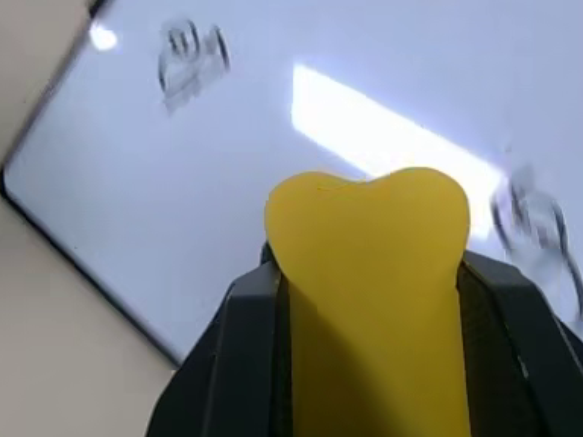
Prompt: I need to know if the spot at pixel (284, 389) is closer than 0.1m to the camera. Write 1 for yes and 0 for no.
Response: 1

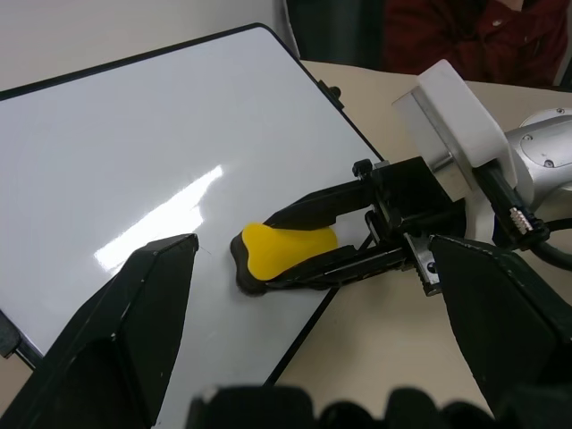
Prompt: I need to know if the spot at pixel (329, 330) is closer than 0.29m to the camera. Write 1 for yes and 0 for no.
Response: 1

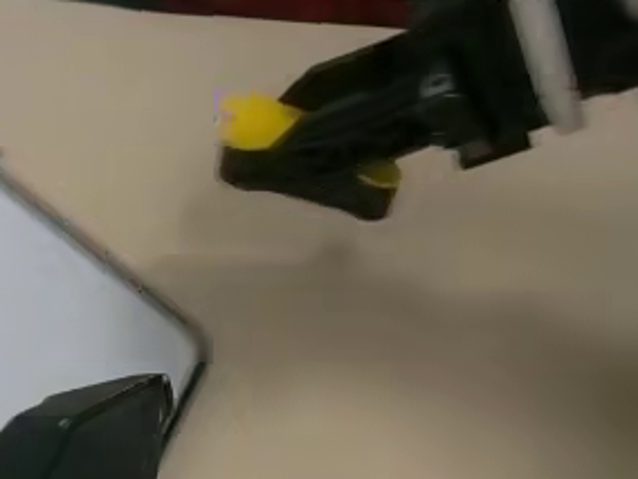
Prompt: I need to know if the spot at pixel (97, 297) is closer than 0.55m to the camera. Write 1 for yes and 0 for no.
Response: 1

